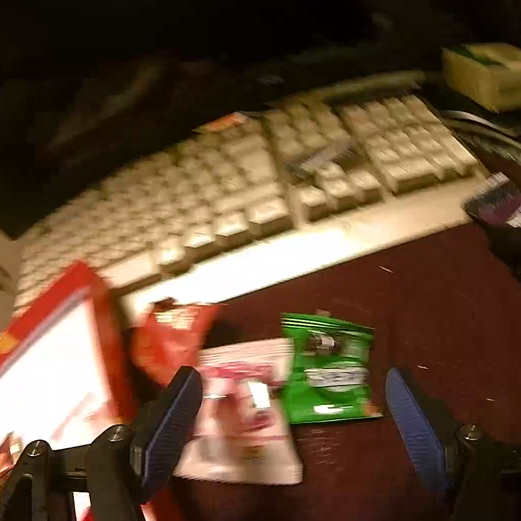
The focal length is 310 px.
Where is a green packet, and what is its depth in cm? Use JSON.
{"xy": [331, 368], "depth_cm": 14.9}
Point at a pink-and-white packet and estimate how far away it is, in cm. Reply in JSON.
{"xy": [246, 411], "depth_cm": 13.8}
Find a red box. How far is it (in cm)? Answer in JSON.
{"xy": [42, 360], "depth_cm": 18.6}
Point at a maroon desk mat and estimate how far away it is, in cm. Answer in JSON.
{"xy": [459, 310], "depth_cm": 16.0}
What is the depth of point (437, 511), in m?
0.11
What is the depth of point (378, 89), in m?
0.25
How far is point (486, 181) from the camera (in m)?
0.20
